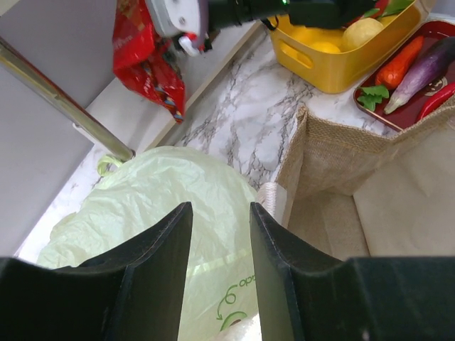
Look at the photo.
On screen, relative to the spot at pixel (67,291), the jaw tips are higher.
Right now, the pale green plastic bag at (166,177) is 246 mm from the gripper tips.
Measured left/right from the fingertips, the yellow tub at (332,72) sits 180 mm to the right.
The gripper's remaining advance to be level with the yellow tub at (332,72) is 349 mm.
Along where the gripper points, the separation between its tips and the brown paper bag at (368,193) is 155 mm.
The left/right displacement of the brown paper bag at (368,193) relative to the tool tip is 209 mm to the right.
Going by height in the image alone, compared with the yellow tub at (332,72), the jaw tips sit lower.
